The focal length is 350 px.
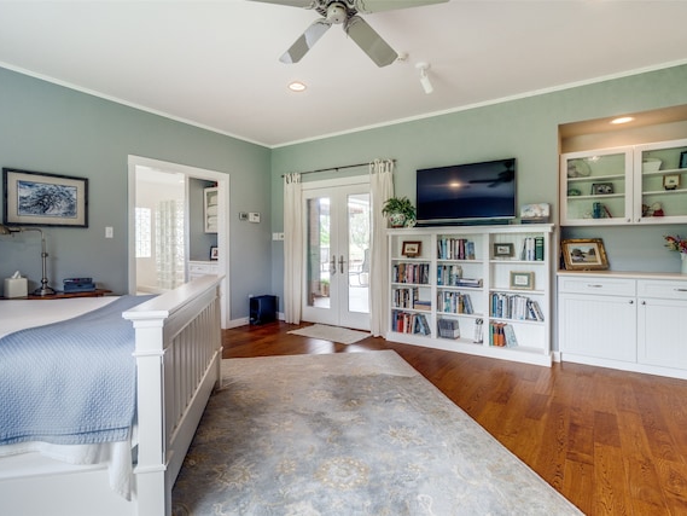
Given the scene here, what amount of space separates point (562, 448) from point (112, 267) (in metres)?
4.21

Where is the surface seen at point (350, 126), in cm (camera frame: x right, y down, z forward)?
(9, -177, 473)

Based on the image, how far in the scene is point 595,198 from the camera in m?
3.80

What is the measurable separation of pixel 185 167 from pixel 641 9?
4.48m

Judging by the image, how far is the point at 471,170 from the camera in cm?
398

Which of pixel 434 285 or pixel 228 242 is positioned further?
pixel 228 242

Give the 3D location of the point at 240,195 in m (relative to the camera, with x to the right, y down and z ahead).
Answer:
(-1.52, -0.92, 5.10)

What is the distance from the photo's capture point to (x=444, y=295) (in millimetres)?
4156

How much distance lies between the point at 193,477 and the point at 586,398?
2857mm

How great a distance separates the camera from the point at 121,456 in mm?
1306

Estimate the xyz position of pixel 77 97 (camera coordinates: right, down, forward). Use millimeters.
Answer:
(-2635, -1592, 3384)

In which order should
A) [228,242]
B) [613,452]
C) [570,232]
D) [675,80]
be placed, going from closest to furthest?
1. [613,452]
2. [675,80]
3. [570,232]
4. [228,242]

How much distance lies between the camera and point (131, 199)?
384 centimetres

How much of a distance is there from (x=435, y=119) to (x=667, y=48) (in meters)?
2.04

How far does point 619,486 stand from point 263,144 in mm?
5339

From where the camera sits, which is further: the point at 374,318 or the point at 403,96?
the point at 374,318

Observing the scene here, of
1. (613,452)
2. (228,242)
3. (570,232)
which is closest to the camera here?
(613,452)

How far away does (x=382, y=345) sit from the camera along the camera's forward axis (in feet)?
13.9

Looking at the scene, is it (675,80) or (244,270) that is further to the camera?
(244,270)

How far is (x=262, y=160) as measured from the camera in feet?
17.9

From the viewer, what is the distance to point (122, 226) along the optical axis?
12.4 ft

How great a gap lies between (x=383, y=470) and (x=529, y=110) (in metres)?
3.73

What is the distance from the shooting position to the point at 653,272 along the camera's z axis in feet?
11.8
